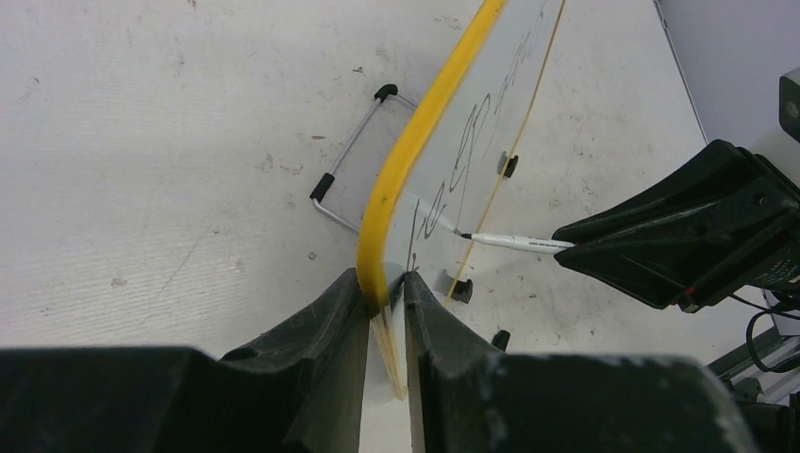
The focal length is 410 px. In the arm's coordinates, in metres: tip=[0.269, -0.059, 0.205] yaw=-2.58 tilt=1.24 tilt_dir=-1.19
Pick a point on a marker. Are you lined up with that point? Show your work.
Marker: at (518, 243)
Spot straight below the gripper: (274, 320)
Error right in the image ~ 0.132 m
Error up in the image ~ 0.049 m
Image right, in the arm's axes = (cos(yaw), sin(yaw)) = (cos(-2.58), sin(-2.58)) = (-0.846, -0.533)
Image up, in the arm's axes = (-sin(yaw), cos(yaw)) = (0.533, -0.846)
Move = error right * image right + error up * image up = 0.132 * (-0.846, -0.533) + 0.049 * (0.533, -0.846) = (-0.086, -0.112) m
Goal = tip + move = (0.269, -0.059) + (-0.086, -0.112) = (0.183, -0.171) m
Distance to move = sqrt((-0.086)**2 + (-0.112)**2) = 0.141 m
Lined up (within 0.02 m)? 0.141 >= 0.02, so no
